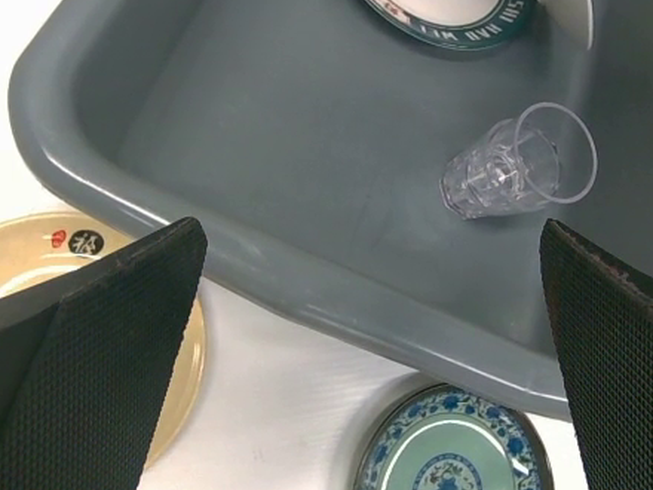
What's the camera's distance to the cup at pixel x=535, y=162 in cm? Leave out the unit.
38.5
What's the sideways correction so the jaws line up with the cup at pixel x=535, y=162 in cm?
9.9 to the right
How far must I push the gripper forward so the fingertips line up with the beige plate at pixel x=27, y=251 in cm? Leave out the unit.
7.8
